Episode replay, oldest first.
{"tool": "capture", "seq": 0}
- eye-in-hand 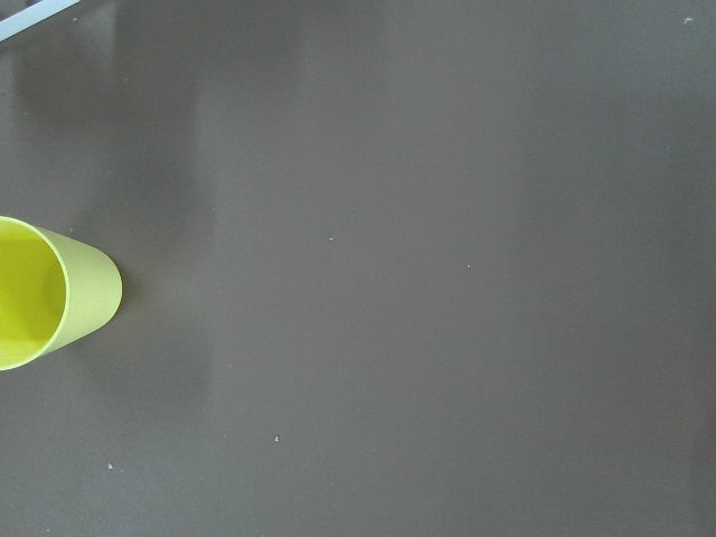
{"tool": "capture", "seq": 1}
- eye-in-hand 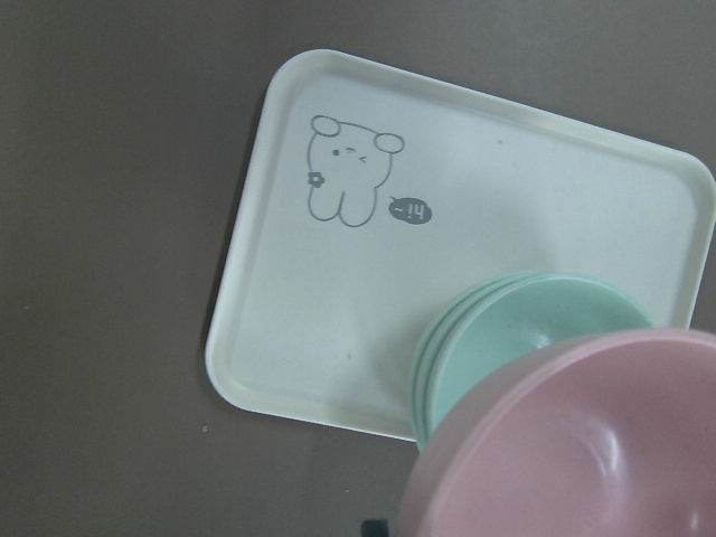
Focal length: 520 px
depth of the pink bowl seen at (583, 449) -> ~204 millimeters
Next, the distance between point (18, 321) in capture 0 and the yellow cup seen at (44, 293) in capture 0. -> ~26 millimeters
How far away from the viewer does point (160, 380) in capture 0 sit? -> ~331 millimeters
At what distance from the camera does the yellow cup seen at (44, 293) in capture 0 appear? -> ~321 millimeters
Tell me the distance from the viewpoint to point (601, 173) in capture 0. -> ~333 millimeters
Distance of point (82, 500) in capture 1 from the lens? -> ~315 millimeters
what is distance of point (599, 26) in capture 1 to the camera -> ~345 millimeters
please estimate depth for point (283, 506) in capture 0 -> ~331 millimeters
